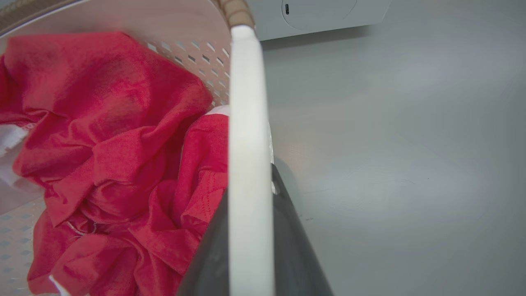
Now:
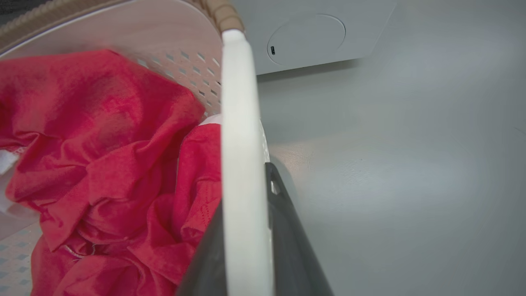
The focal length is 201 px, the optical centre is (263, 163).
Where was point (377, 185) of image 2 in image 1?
[382, 149]
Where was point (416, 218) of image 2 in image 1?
[420, 180]
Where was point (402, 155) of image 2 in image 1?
[407, 120]
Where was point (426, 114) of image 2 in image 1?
[432, 80]
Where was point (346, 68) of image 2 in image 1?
[353, 38]
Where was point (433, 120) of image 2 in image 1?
[439, 87]
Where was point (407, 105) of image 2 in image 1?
[413, 72]
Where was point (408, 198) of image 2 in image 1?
[413, 161]
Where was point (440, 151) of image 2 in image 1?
[446, 116]
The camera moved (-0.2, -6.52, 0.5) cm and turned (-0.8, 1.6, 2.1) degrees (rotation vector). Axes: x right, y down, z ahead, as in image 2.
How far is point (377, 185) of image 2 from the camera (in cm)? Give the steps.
In image 1: (382, 149)
Lens distortion: small
Corrected for the turn = (382, 149) rotated by (0.8, -1.6, -2.1) degrees = (374, 142)
Parallax in y = 142 - 185 = -43 px
Pixels from centre = 142 - 163 = -21 px
Depth = (focal length · move down - pixels from centre · move ahead) / parallax = (201 · (-6.52) - (-21) · 0.5) / (-43) = (-1310.52 - (-10.5)) / (-43) = -1300.02 / (-43) = 30.2 cm
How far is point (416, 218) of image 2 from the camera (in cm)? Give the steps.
In image 1: (420, 180)
Lens distortion: small
Corrected for the turn = (420, 180) rotated by (0.8, -1.6, -2.1) degrees = (411, 171)
Parallax in y = 171 - 218 = -47 px
Pixels from centre = 171 - 163 = 8 px
Depth = (focal length · move down - pixels from centre · move ahead) / parallax = (201 · (-6.52) - 8 · 0.5) / (-47) = (-1310.52 - 4) / (-47) = -1314.52 / (-47) = 28.0 cm
